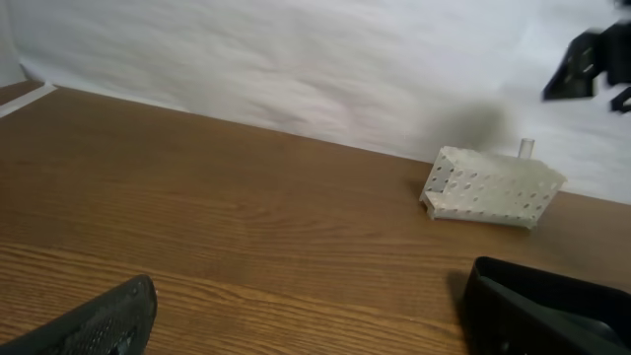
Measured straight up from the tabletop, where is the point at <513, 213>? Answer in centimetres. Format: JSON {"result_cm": 3.0}
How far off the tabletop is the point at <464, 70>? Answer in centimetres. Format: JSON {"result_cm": 18.2}
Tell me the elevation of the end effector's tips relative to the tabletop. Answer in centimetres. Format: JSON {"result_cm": 17.6}
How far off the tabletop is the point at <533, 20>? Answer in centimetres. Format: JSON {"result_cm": 27.6}
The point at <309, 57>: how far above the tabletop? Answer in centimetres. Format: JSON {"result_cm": 14.9}
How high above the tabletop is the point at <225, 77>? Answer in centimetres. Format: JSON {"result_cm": 8.4}
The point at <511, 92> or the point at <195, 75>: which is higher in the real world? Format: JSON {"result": "point at <511, 92>"}
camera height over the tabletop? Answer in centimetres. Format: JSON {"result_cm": 25.5}
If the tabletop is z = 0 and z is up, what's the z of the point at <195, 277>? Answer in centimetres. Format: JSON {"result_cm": 0.0}
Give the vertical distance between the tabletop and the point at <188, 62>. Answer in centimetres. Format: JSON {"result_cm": 9.7}
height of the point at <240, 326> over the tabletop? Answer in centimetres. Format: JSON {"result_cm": 0.0}
